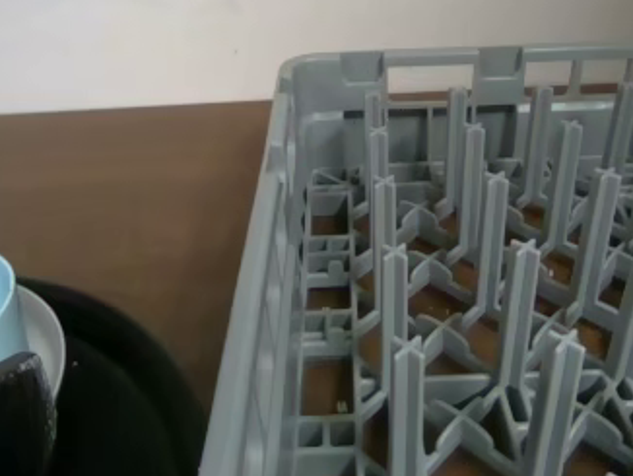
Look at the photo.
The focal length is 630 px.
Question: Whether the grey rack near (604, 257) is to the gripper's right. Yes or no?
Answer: yes

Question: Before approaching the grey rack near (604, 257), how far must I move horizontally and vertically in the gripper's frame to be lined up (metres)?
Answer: right 0.132 meters, down 0.111 meters

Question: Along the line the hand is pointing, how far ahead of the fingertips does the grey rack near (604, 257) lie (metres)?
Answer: 0.204 meters

